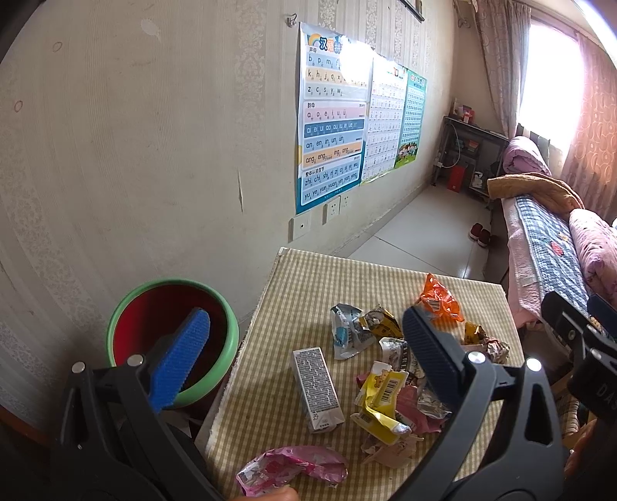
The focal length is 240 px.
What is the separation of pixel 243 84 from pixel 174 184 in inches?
10.06

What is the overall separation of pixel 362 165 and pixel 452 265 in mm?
794

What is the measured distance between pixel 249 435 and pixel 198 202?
0.45m

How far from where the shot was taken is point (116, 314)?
30.7 cm

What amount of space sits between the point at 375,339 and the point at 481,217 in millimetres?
1975

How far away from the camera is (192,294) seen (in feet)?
1.32

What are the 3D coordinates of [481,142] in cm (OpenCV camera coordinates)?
(180.3, -103.5, 179.4)

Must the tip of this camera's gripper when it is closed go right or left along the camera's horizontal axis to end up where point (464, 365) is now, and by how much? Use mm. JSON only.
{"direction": "right", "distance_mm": 55}

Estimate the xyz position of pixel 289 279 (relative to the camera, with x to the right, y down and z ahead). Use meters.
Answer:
(-0.035, 0.071, 0.455)

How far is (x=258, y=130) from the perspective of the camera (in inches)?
19.89

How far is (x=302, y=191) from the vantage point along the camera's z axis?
28.79 inches

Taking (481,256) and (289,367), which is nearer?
(289,367)

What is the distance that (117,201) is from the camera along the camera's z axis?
0.33 meters

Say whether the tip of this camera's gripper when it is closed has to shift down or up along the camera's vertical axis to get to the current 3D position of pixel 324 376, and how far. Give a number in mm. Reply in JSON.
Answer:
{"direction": "down", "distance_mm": 128}

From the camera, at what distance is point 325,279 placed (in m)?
0.46

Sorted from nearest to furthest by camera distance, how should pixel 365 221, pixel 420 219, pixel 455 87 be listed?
pixel 365 221
pixel 420 219
pixel 455 87

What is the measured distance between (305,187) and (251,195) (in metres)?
0.21

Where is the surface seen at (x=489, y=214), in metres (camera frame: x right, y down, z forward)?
(1.713, -0.261, 1.736)

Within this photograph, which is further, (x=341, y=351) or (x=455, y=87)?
(x=455, y=87)

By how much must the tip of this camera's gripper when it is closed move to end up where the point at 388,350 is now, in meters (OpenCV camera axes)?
(0.111, 0.113, 0.157)

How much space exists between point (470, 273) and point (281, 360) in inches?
49.48

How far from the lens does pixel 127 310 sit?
1.091 ft

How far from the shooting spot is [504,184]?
103.2cm

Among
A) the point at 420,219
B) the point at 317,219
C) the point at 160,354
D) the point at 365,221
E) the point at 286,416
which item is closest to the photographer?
the point at 160,354

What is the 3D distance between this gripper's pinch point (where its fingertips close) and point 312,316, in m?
0.27

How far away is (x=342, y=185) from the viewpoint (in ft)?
2.91

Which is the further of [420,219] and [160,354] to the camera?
[420,219]
